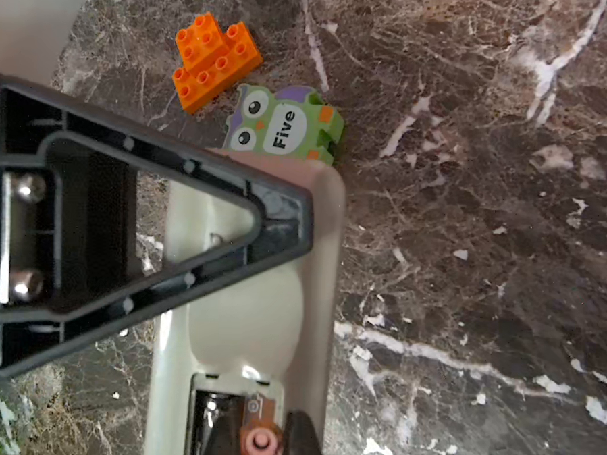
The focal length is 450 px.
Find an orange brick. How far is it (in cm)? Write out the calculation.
Position in the image: (218, 55)
Opposite edges: (173, 81), (247, 29)
Size in pixels = √((247 - 173)² + (81 - 29)²) = 90 px
True size ≈ 6.2 cm
Distance = focal length × true size / size in pixels = 450 × 6.2 / 90 = 31.0 cm
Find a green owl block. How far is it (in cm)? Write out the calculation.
Position in the image: (285, 123)
Opposite edges: (234, 113), (343, 129)
Size in pixels = √((343 - 234)² + (129 - 113)²) = 110 px
True size ≈ 6.8 cm
Distance = focal length × true size / size in pixels = 450 × 6.8 / 110 = 27.8 cm
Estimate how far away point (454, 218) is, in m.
0.226
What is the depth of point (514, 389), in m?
0.196
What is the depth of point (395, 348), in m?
0.222
